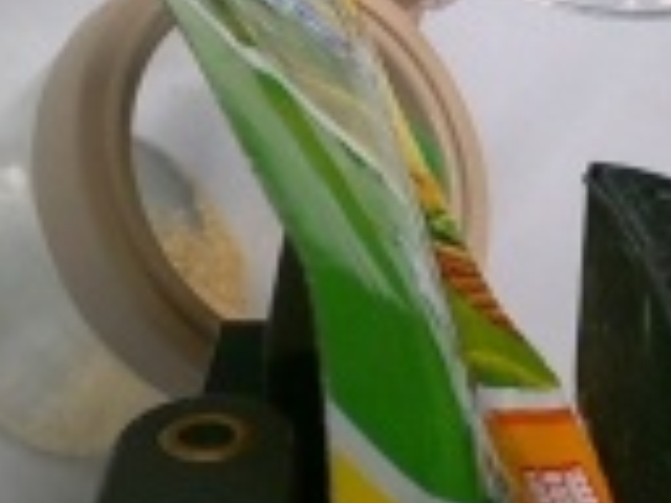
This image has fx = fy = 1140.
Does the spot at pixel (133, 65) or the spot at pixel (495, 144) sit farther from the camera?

the spot at pixel (495, 144)

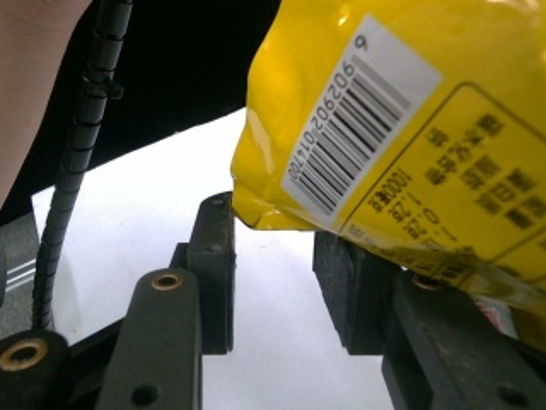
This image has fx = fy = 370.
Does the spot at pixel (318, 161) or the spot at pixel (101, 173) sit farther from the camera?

the spot at pixel (101, 173)

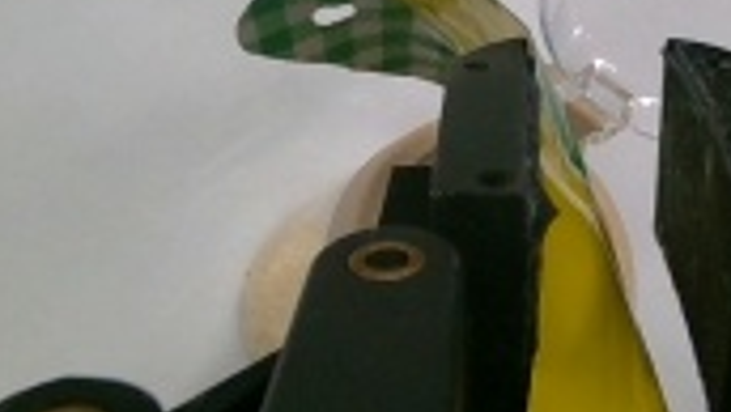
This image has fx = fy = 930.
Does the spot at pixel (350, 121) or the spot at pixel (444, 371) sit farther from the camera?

the spot at pixel (350, 121)

